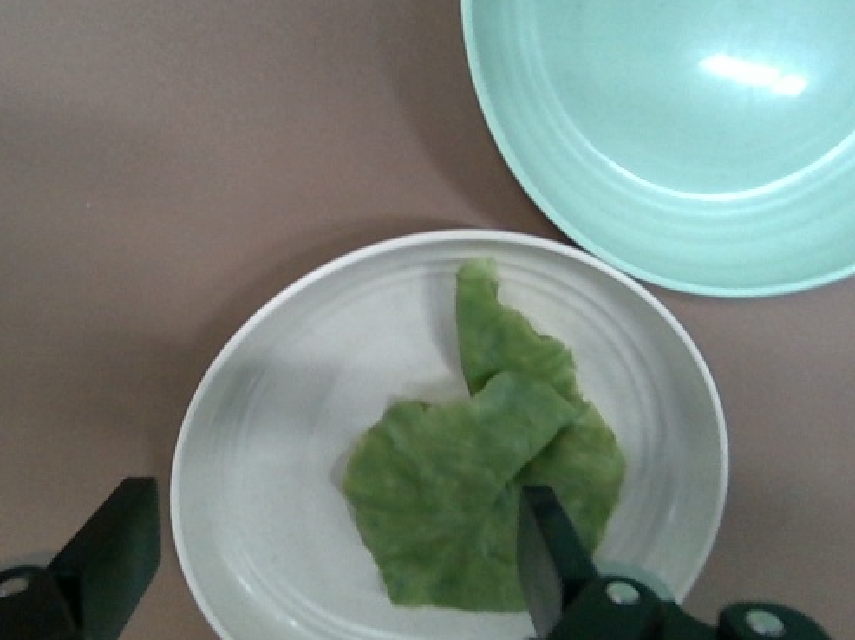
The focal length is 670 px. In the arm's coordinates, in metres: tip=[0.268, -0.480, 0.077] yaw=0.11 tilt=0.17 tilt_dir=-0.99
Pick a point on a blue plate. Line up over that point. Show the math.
Blue plate: pixel (698, 35)
Going straight down, the gripper lands at: (335, 390)
Gap right in the image ≈ 0.123 m
Gap up in the image ≈ 0.119 m
Image right, in the arm's axes = (cos(yaw), sin(yaw)) = (cos(0.11), sin(0.11)) = (0.994, 0.110)
Image up, in the arm's axes = (-sin(yaw), cos(yaw)) = (-0.110, 0.994)
Move = gap right · image right + gap up · image up = 0.123 · (0.994, 0.110) + 0.119 · (-0.110, 0.994) = (0.109, 0.132) m
Goal = tip + move = (0.268, -0.480) + (0.109, 0.132) = (0.377, -0.348) m
Length of the move = √(0.109² + 0.132²) = 0.171 m
Lined up before the move (within 0.02 m)? 0.171 ≥ 0.02, so no
